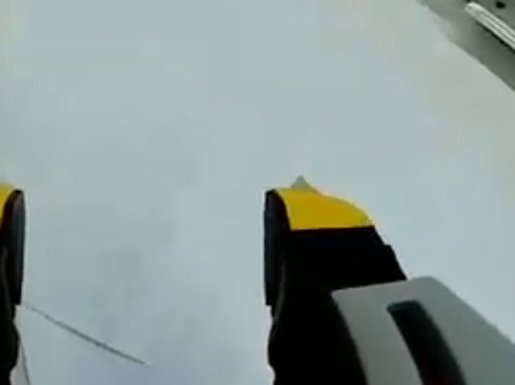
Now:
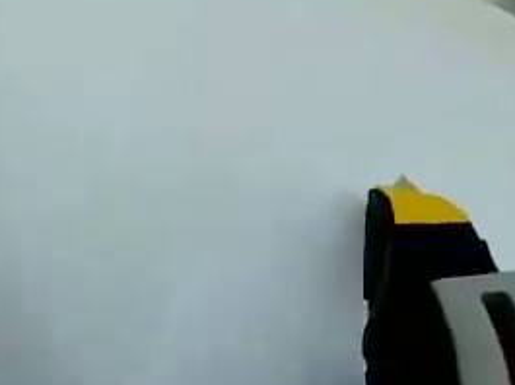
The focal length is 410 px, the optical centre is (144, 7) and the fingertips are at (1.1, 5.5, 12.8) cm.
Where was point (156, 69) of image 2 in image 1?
[166, 75]
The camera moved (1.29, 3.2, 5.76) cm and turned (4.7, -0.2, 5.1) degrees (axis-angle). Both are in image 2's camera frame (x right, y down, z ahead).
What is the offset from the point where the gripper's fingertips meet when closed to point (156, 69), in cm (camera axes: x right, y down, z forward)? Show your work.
Match in image 1: (166, 75)
Lens distortion: small
With the camera's turn undone = (166, 75) rotated by (-4.7, 0.2, -5.1) degrees = (175, 108)
Disparity in y = 108 - 69 = 39 px
Pixels from centre = 108 - 7 = 101 px
Depth = (focal length * move down - pixels from centre * move ahead) / disparity = (410 * 3.2 - 101 * 5.76) / 39 = (1312 - 581.76) / 39 = 730.24 / 39 = 18.7 cm
Right of the camera = (x - centre x) * depth / focal length = (156 - 144) * 18.7 / 410 = 0.5 cm
Down from the camera = (y - centre y) * depth / focal length = (69 - 7) * 18.7 / 410 = 2.8 cm
From the fingertips = (right, down, depth) - fingertips = (0.5, 2.8, 18.7) - (1.1, 5.5, 12.8) = (-0.6, -2.7, 5.9) cm
If I closed now, would that point be between the fingertips? no
